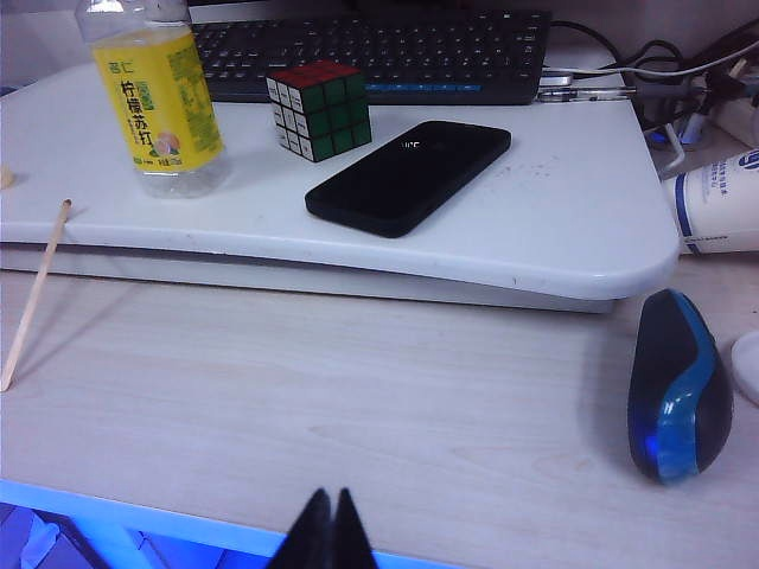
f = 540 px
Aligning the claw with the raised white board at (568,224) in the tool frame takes 0.11 m to the right and 0.06 m down.
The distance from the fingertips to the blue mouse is 0.18 m.
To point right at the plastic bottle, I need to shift 0.15 m to the left and 0.00 m up.
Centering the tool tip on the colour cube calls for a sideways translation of 0.05 m to the left.
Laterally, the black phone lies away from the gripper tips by 0.02 m to the right.
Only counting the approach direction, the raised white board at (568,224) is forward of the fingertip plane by 0.23 m.
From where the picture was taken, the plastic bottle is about 0.35 m away.
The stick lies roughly 0.36 m from the fingertips.
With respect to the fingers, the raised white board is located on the right.
